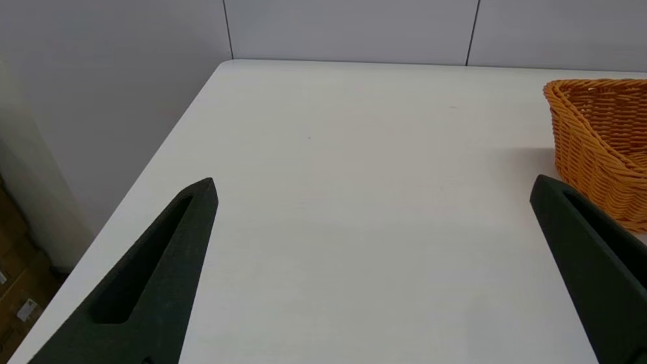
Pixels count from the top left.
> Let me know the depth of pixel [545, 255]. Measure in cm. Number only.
36.7
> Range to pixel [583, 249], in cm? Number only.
9.1
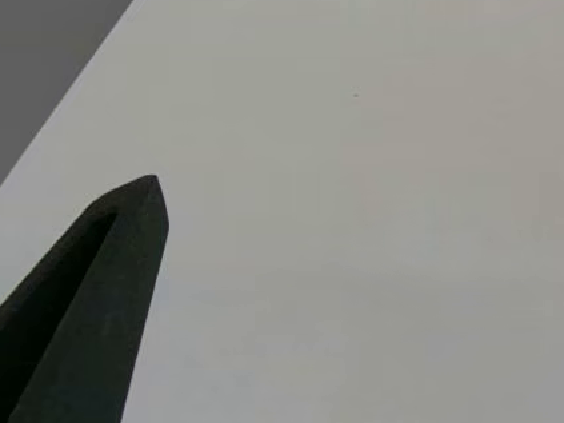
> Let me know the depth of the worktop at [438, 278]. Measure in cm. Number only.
39.7
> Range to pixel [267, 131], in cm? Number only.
50.1
